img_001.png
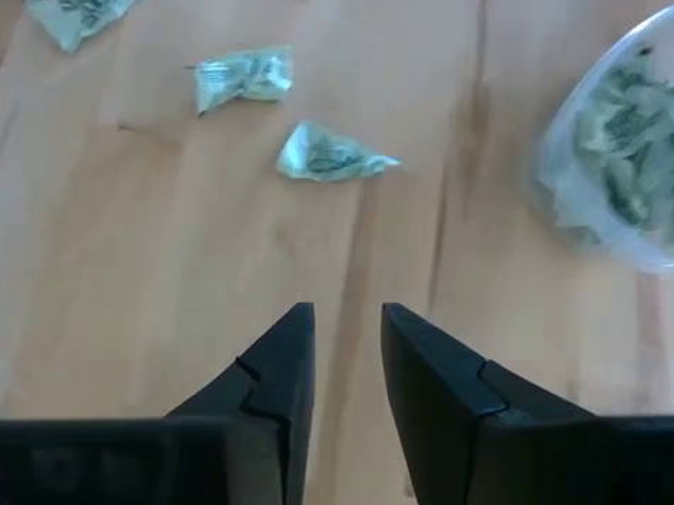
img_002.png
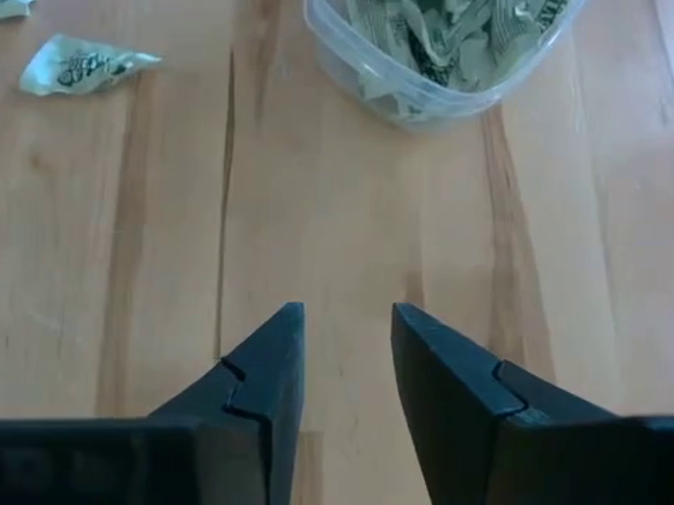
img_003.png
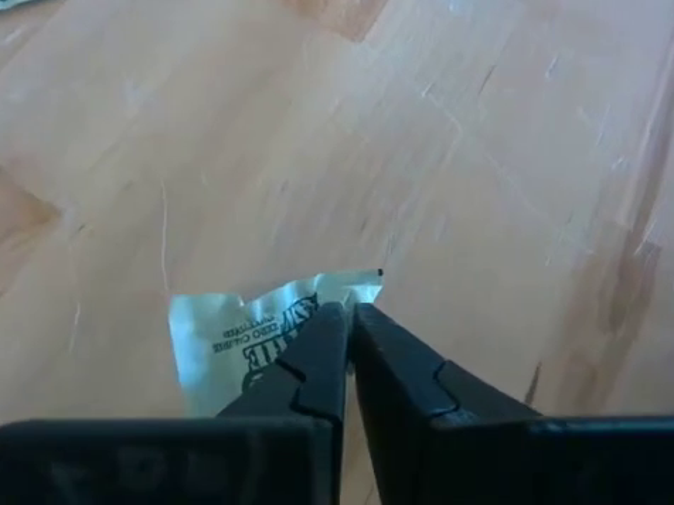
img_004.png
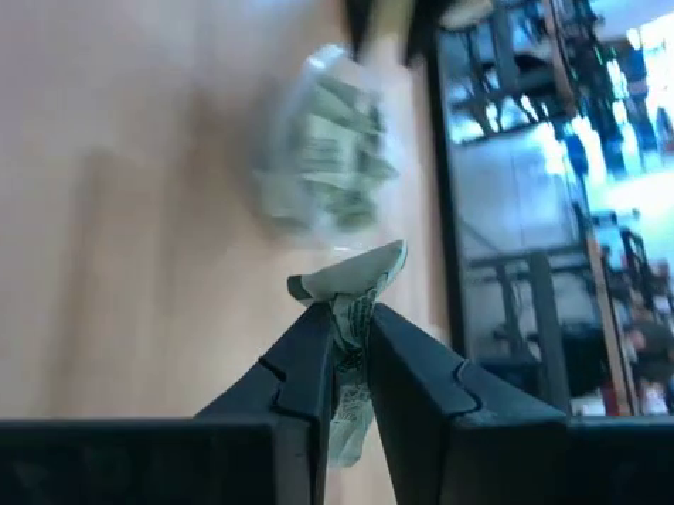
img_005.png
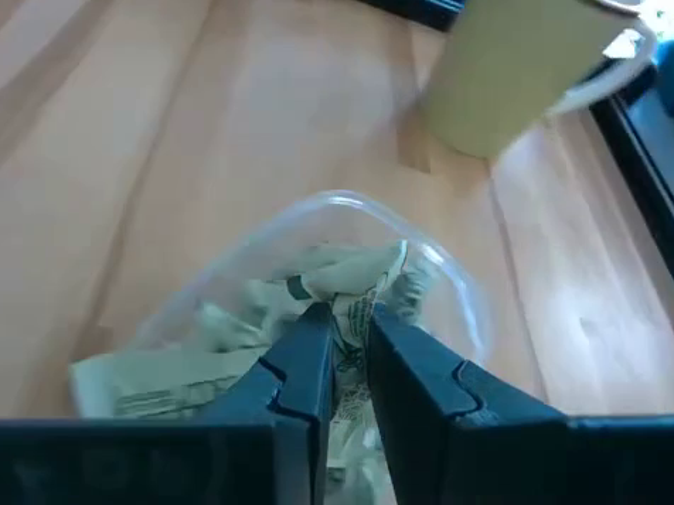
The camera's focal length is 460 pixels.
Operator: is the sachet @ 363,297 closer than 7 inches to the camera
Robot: Yes
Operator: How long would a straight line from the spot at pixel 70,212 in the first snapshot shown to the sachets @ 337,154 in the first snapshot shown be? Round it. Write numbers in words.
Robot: Five inches
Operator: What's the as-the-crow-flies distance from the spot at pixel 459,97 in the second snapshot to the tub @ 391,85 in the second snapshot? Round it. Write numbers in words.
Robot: One inch
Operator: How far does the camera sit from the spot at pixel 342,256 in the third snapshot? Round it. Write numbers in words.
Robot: Five inches
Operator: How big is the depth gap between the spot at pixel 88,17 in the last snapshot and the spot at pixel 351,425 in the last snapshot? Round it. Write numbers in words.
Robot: Six inches
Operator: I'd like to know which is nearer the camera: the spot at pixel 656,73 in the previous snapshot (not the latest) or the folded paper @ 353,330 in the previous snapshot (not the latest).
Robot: The folded paper @ 353,330 in the previous snapshot (not the latest)
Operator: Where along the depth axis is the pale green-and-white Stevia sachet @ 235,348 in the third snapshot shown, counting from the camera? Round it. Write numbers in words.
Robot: Four inches
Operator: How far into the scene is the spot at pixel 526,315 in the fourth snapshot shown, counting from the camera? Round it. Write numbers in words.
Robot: One hundred twenty-one inches
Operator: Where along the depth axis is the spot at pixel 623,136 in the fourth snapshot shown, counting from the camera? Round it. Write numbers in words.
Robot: One hundred forty-eight inches
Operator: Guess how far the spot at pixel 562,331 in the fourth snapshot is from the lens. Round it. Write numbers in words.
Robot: One hundred eight inches
